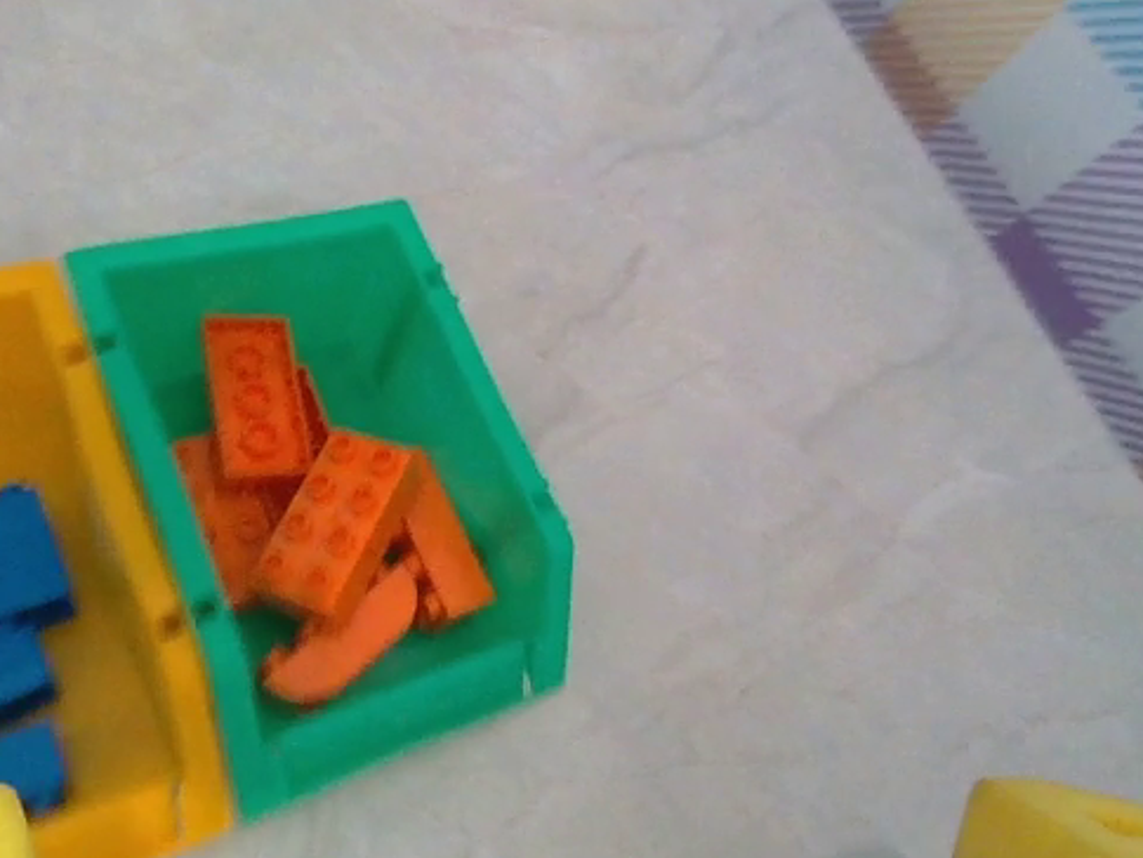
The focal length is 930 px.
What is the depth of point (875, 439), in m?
0.468
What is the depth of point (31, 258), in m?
0.366
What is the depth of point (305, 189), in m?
0.420
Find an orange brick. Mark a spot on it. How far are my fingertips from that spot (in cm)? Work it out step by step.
Where the fingertips would meet: at (491, 831), depth ≈ 9.3 cm
Orange brick: at (326, 661), depth ≈ 30.4 cm
Forward = object depth - fingertip depth = 30.4 - 9.3 = 21.1 cm
Right of the fingertips ≈ -5.2 cm
Down from the fingertips ≈ 2.4 cm
Straight-line distance = √(forward² + right² + down²) = √(21.1² + (-5.2)² + 2.4²) = 21.9 cm
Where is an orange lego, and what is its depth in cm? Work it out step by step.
Location: (248, 350)
Opposite edges: (213, 402), (299, 389)
Apparent size = √((299 - 213)² + (402 - 389)²) = 87 px
Physical size ≈ 3.1 cm
Distance = focal length × physical size / apparent size = 930 × 3.1 / 87 = 33.1 cm
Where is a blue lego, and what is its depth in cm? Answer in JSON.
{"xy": [3, 555], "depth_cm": 28.8}
